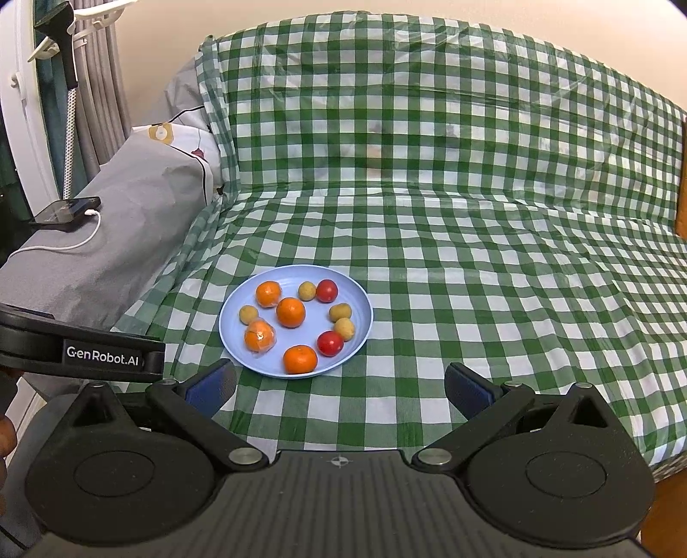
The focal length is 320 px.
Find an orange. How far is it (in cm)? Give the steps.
Pixel: (299, 359)
Edge pixels: (284, 363), (316, 355)
Apparent span = √((316 − 284)² + (363 − 355)²) = 33 px
Real span ≈ 3.7 cm
Distance from the camera = focal length × real span / apparent span = 320 × 3.7 / 33 = 35.9 cm
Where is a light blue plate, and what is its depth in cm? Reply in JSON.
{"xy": [268, 363], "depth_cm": 36.3}
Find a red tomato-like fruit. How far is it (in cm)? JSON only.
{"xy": [330, 344], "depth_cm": 36.9}
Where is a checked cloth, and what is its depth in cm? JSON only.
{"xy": [490, 179], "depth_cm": 68.0}
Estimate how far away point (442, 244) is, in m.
0.54
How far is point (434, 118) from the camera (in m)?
0.63
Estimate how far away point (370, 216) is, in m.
0.62
